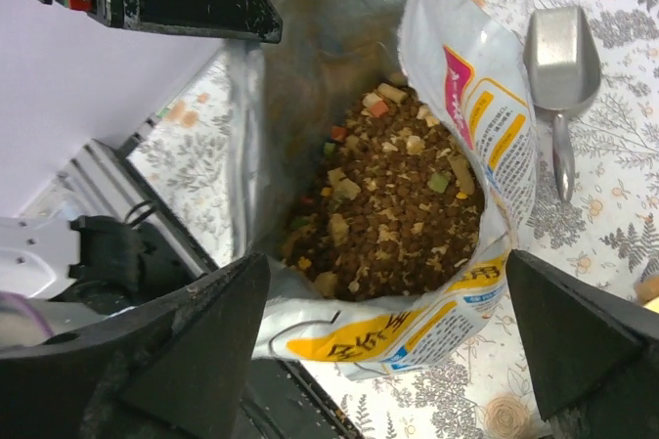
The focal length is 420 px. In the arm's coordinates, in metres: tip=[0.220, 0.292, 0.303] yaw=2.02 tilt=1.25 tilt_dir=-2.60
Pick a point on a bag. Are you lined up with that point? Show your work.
Bag: at (386, 335)
Going straight down, the gripper lands at: (436, 298)
Error right in the picture ~ -0.025 m
Error up in the picture ~ -0.019 m
Picture right, in the arm's axes = (cos(yaw), sin(yaw)) = (cos(2.02), sin(2.02)) = (-0.434, 0.901)
Picture up, in the arm's axes = (-sin(yaw), cos(yaw)) = (-0.901, -0.434)
Move = error right * picture right + error up * picture up = -0.025 * (-0.434, 0.901) + (-0.019) * (-0.901, -0.434) = (0.028, -0.014) m
Goal = tip + move = (0.220, 0.292) + (0.028, -0.014) = (0.248, 0.278) m
Distance to move = sqrt(0.028**2 + (-0.014)**2) = 0.031 m
Lined up (within 0.02 m)? 0.031 >= 0.02, so no
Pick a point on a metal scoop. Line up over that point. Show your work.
Metal scoop: at (562, 62)
Going straight down, the gripper lands at: (436, 298)
Error right in the picture ~ 0.115 m
Error up in the picture ~ 0.272 m
Picture right, in the arm's axes = (cos(yaw), sin(yaw)) = (cos(2.02), sin(2.02)) = (-0.434, 0.901)
Picture up, in the arm's axes = (-sin(yaw), cos(yaw)) = (-0.901, -0.434)
Move = error right * picture right + error up * picture up = 0.115 * (-0.434, 0.901) + 0.272 * (-0.901, -0.434) = (-0.295, -0.014) m
Goal = tip + move = (0.220, 0.292) + (-0.295, -0.014) = (-0.075, 0.278) m
Distance to move = sqrt((-0.295)**2 + (-0.014)**2) = 0.295 m
Lined up before moving (within 0.02 m)? 0.295 >= 0.02, so no
